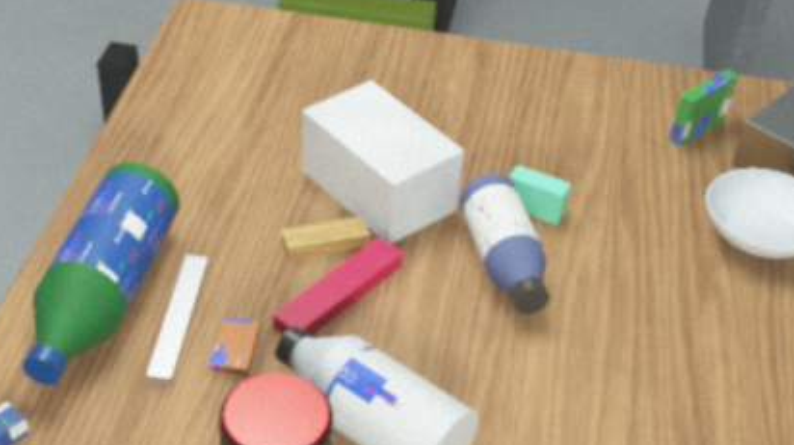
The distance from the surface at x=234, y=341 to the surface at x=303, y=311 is 6 centimeters.
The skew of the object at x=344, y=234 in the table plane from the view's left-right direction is 18 degrees.
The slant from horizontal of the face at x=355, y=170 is 90 degrees.
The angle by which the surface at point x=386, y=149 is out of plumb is 90 degrees.
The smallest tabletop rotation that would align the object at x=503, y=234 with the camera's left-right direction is 77 degrees.
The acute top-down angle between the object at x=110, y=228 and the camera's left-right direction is 78 degrees.
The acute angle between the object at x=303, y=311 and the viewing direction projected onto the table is 37 degrees.
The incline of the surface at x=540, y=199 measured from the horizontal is 89 degrees.
